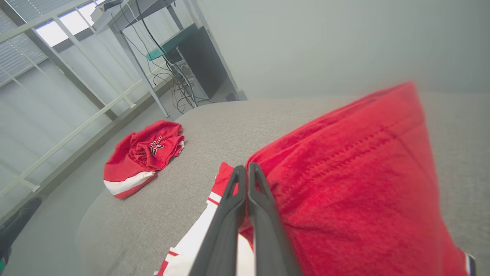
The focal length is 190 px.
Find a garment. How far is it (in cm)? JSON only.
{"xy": [145, 150], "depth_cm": 41.1}
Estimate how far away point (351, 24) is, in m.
0.49
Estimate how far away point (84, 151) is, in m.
1.85
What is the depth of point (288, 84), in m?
0.74
